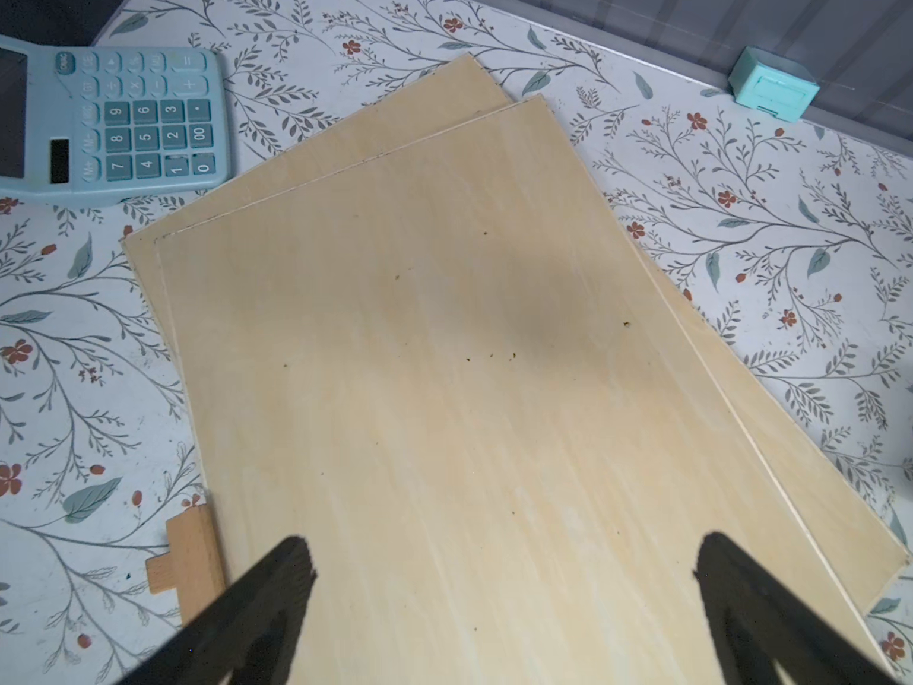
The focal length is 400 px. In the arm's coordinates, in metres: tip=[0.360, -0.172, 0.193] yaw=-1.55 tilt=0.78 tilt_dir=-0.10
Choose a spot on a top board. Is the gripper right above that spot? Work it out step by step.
Top board: pixel (455, 374)
Spot straight below the gripper: (471, 501)
Offset right in the picture ~ -0.011 m
Offset up in the picture ~ 0.067 m
Picture right, in the arm's axes = (cos(yaw), sin(yaw)) = (cos(-1.55), sin(-1.55)) = (0.021, -1.000)
Picture up, in the arm's axes = (-sin(yaw), cos(yaw)) = (1.000, 0.021)
Move = offset right * picture right + offset up * picture up = -0.011 * (0.021, -1.000) + 0.067 * (1.000, 0.021) = (0.067, 0.012) m
Target = tip + move = (0.360, -0.172) + (0.067, 0.012) = (0.427, -0.160) m
Length of the move = sqrt(0.067**2 + 0.012**2) = 0.068 m
Lined up (within 0.02 m)? 0.068 >= 0.02, so no
